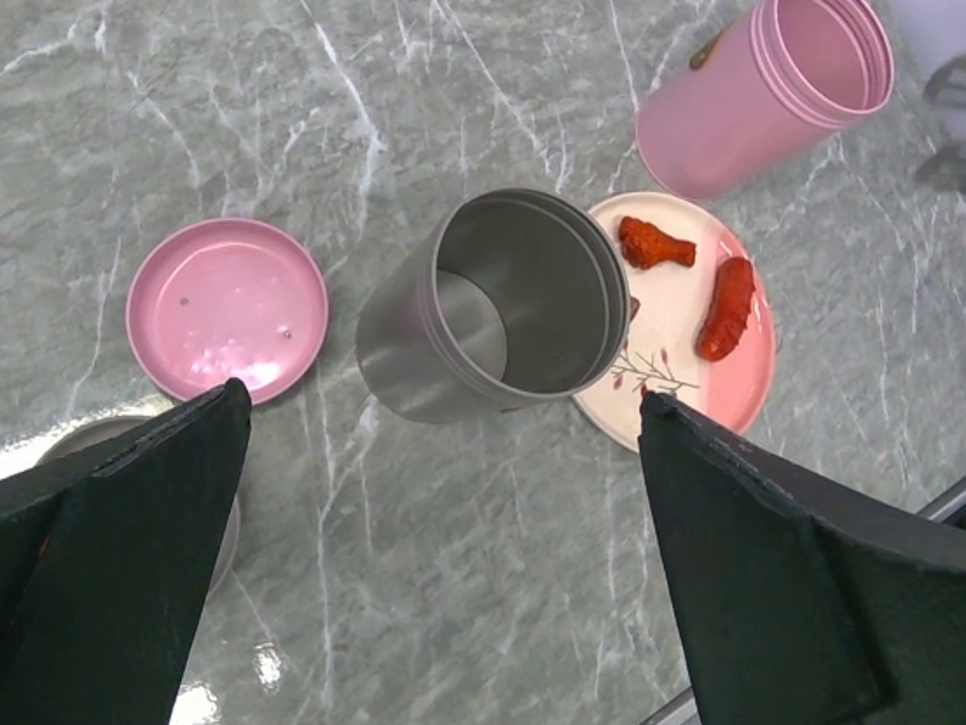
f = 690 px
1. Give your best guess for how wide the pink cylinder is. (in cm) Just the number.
10.2
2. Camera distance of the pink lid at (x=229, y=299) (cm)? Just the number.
41.3
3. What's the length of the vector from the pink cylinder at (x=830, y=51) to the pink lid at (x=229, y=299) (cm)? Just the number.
45.6
